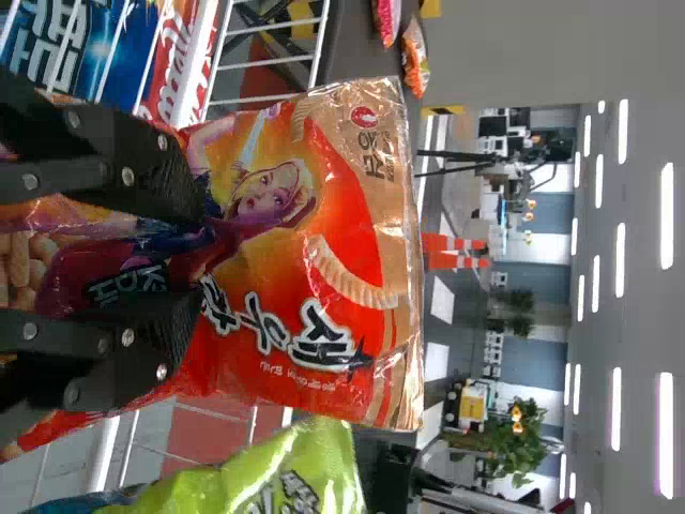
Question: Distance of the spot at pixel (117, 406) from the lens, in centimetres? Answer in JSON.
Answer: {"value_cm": 12.4}

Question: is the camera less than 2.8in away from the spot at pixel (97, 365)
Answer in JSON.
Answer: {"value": false}

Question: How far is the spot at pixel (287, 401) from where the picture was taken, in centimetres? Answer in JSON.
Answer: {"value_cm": 16.8}

